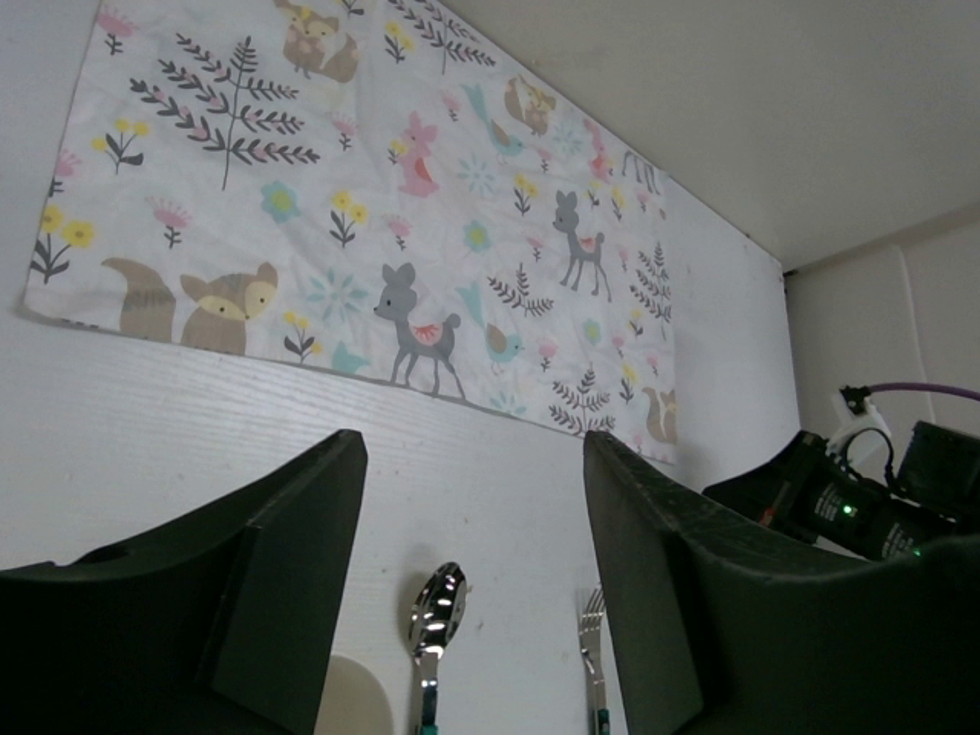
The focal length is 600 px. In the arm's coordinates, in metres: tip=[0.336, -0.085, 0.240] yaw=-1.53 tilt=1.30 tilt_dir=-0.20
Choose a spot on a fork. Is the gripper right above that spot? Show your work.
Fork: pixel (590, 623)
Going straight down, the gripper lands at: (204, 514)
Error right in the picture ≈ 0.305 m
Error up in the picture ≈ -0.069 m
Picture right, in the arm's axes = (cos(yaw), sin(yaw)) = (cos(-1.53), sin(-1.53)) = (0.041, -0.999)
Picture up, in the arm's axes = (-sin(yaw), cos(yaw)) = (0.999, 0.041)
Move = error right × picture right + error up × picture up = 0.305 × (0.041, -0.999) + (-0.069) × (0.999, 0.041) = (-0.056, -0.308) m
Target = tip + move = (0.336, -0.085) + (-0.056, -0.308) = (0.280, -0.393) m
Length of the move = √((-0.056)² + (-0.308)²) = 0.313 m
Lined up (within 0.02 m)? 0.313 ≥ 0.02, so no
